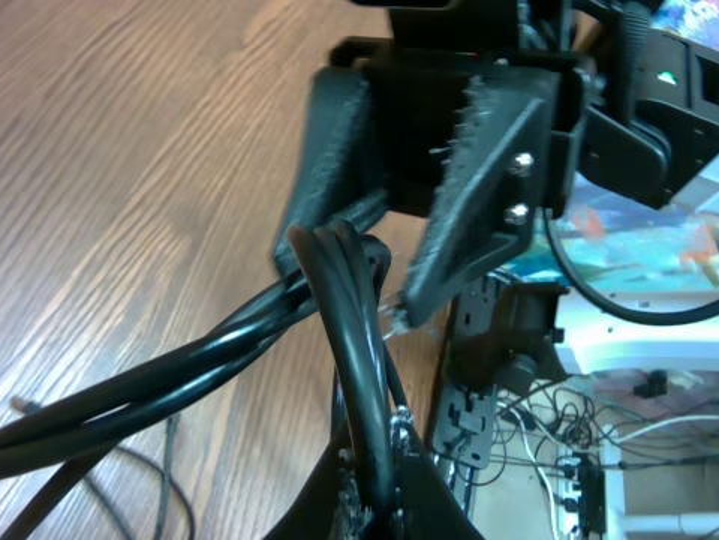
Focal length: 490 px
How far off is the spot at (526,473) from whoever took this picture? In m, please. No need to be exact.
1.52 m.

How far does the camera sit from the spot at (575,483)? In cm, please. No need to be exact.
155 cm.

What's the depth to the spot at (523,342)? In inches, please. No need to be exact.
17 in.

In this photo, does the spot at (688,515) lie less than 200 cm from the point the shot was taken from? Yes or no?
Yes.

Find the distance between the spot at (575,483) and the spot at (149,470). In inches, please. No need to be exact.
61 in.

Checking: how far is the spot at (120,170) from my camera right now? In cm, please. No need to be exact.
49 cm.

